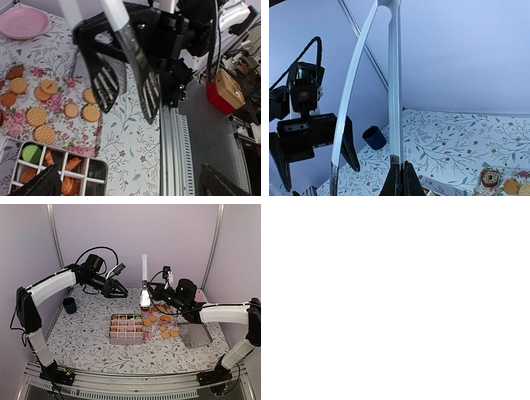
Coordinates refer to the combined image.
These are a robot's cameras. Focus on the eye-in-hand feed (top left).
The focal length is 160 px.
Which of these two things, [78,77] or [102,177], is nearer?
[102,177]

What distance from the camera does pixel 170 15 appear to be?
0.150m

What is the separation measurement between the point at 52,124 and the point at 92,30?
30.8cm

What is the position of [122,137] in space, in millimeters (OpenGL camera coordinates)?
(-21, -107, -440)

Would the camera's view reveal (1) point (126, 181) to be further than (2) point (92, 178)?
Yes

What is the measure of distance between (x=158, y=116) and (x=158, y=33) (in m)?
0.423

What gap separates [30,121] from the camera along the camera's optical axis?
32.4 centimetres

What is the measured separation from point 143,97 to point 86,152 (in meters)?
0.288

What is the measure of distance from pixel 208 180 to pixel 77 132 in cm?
35.1

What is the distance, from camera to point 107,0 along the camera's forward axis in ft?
0.254

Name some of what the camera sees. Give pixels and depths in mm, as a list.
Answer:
- pink plate [22,22]: 473 mm
- loose cookies [37,117]: 338 mm

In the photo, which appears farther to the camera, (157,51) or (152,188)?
(152,188)

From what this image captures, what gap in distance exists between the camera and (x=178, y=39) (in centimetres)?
15.2

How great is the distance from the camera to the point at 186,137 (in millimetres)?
558

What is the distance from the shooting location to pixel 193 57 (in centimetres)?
50.7

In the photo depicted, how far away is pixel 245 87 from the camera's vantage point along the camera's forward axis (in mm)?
3611

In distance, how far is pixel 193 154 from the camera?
52.9 cm

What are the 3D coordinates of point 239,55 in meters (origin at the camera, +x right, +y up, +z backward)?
(0.952, 0.360, -1.187)
